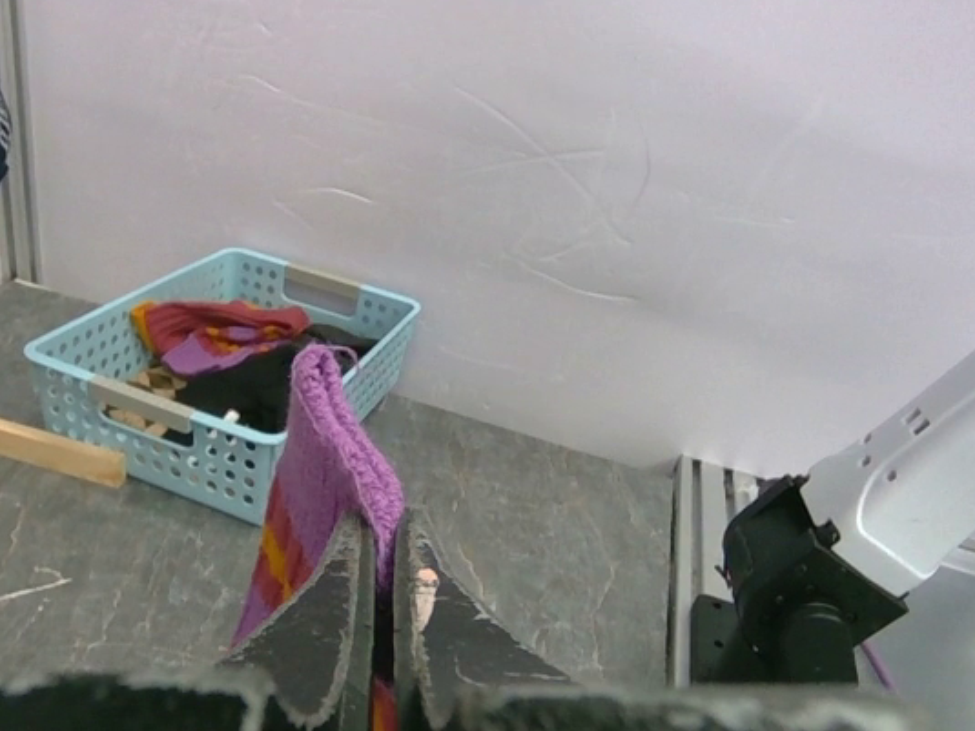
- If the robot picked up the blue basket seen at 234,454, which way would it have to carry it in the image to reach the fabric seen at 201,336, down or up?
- Up.
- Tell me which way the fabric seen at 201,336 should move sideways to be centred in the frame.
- Right.
